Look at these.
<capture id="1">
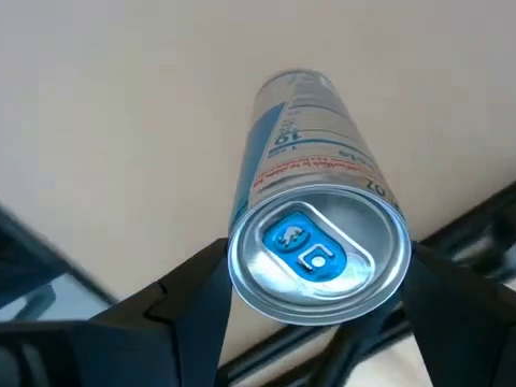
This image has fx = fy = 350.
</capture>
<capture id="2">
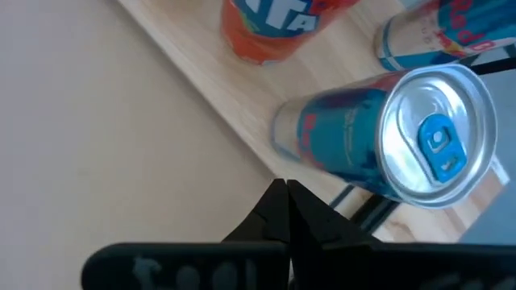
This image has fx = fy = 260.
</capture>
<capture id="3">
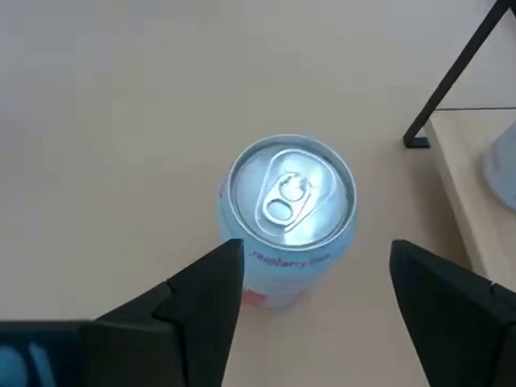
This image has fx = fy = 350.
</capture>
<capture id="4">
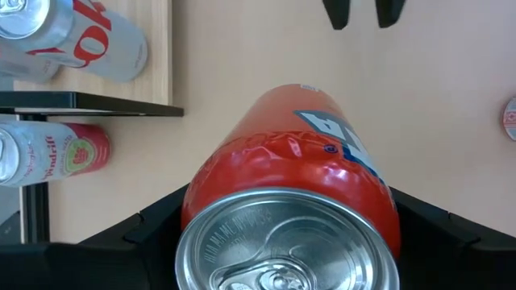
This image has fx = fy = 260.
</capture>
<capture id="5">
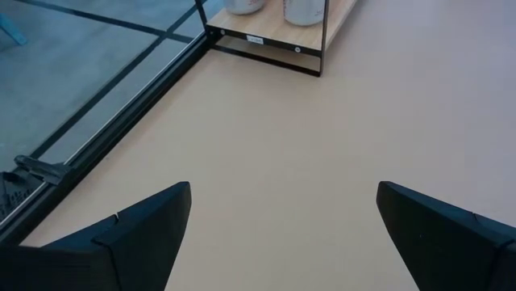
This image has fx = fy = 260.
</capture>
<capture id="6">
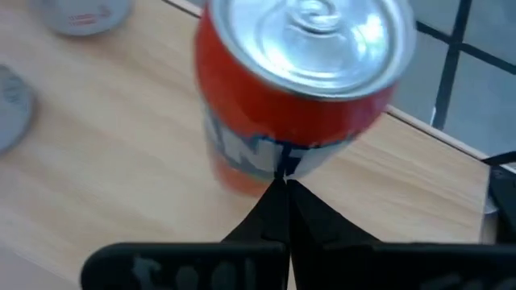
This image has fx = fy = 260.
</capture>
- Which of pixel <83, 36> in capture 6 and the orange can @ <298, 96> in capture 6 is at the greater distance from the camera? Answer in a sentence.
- Measured from the camera, the farther of pixel <83, 36> in capture 6 and the orange can @ <298, 96> in capture 6 is pixel <83, 36> in capture 6.
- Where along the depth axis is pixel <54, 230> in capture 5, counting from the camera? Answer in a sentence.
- The depth at pixel <54, 230> in capture 5 is 304 millimeters.
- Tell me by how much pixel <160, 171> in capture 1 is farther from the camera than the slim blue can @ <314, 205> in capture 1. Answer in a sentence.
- The front-to-back separation from the slim blue can @ <314, 205> in capture 1 back to pixel <160, 171> in capture 1 is 196 millimeters.
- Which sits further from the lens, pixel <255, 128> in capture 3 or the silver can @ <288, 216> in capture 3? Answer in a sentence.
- Of the silver can @ <288, 216> in capture 3 and pixel <255, 128> in capture 3, the one farther from the camera is pixel <255, 128> in capture 3.
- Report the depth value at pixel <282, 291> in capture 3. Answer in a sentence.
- The depth at pixel <282, 291> in capture 3 is 153 millimeters.
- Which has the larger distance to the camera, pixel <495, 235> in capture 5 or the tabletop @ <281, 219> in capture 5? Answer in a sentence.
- When pixel <495, 235> in capture 5 and the tabletop @ <281, 219> in capture 5 are compared by camera distance, the farther is the tabletop @ <281, 219> in capture 5.
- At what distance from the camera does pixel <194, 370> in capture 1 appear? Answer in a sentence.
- Pixel <194, 370> in capture 1 is at a depth of 74 millimeters.
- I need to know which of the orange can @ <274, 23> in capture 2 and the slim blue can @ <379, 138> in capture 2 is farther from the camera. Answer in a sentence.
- Looking at the orange can @ <274, 23> in capture 2 and the slim blue can @ <379, 138> in capture 2, the one further back is the orange can.
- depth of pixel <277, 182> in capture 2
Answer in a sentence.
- Pixel <277, 182> in capture 2 sits 102 millimeters from the camera.
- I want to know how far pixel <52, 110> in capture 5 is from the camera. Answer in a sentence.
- From where the picture was taken, pixel <52, 110> in capture 5 is about 1619 millimeters away.
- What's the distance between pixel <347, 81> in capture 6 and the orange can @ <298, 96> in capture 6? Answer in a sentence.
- In the real scene, pixel <347, 81> in capture 6 and the orange can @ <298, 96> in capture 6 are separated by 13 millimeters, point to point.
